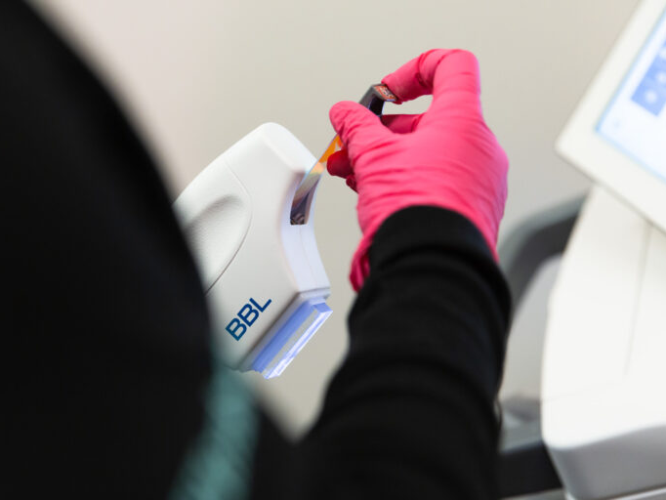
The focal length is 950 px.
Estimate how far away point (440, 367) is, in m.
0.371
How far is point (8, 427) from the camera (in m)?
0.303
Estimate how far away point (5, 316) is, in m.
0.299
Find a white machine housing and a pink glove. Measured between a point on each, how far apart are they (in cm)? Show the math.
White machine housing: pixel (256, 250), depth: about 53.8 cm
Pink glove: pixel (422, 151), depth: about 51.6 cm
Gap in the image plane: about 10.6 cm
Depth gap = 53.8 - 51.6 = 2.2 cm
Straight-line distance = sqrt(gap in the image plane^2 + depth gap^2) = sqrt(10.6^2 + 2.2^2) = 10.8 cm
